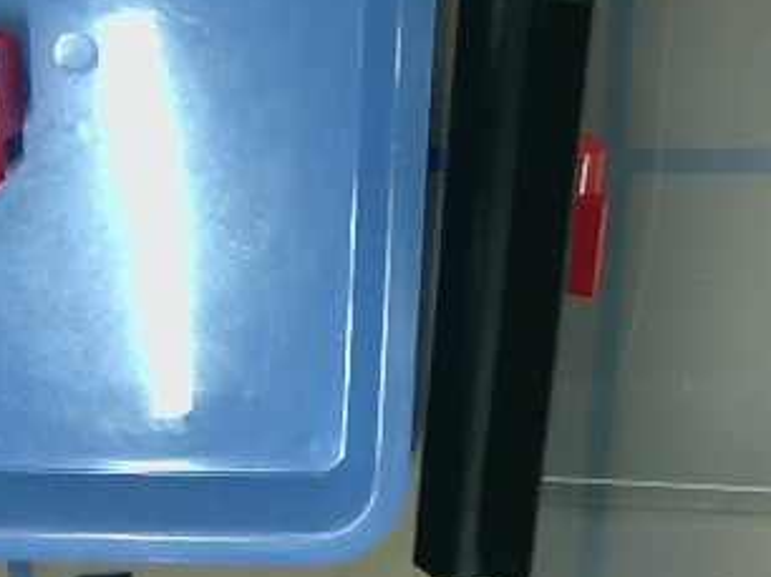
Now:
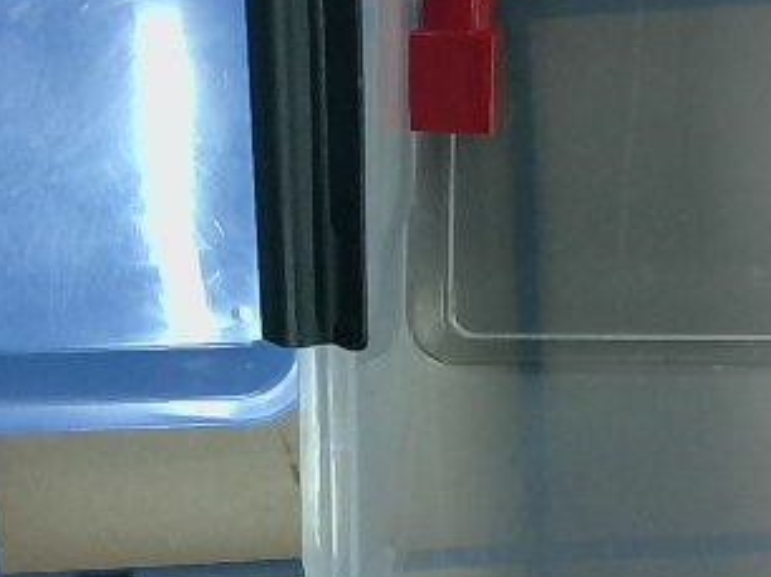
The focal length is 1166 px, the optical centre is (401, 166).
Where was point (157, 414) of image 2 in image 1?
[220, 548]
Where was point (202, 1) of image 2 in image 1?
[303, 138]
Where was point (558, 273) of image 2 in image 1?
[633, 422]
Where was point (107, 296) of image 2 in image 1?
[178, 420]
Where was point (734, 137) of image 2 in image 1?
out of view
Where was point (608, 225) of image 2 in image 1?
[687, 379]
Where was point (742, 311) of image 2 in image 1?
out of view
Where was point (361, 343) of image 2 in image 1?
out of view
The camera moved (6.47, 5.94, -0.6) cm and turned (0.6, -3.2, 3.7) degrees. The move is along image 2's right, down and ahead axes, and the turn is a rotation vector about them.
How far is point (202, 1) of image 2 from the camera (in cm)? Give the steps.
In image 1: (303, 138)
Lens distortion: small
With the camera's turn undone = (303, 138) rotated by (-0.6, 3.2, -3.7) degrees = (367, 155)
Disparity in x = 367 − 202 = 165 px
Pixels from centre = 367 − 401 = -34 px
Depth = (focal length × move right − pixels from centre × move ahead) / disparity = (1166 × 6.47 − (-34) × (-0.6)) / 165 = (7544.02 − 20.4) / 165 = 7523.62 / 165 = 45.6 cm
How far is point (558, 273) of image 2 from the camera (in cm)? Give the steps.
In image 1: (633, 422)
Lens distortion: small
With the camera's turn undone = (633, 422) rotated by (-0.6, 3.2, -3.7) degrees = (719, 420)
Disparity in x = 719 − 558 = 161 px
Pixels from centre = 719 − 401 = 318 px
Depth = (focal length × move right − pixels from centre × move ahead) / disparity = (1166 × 6.47 − 318 × (-0.6)) / 161 = (7544.02 − (-190.8)) / 161 = 7734.82 / 161 = 48.0 cm
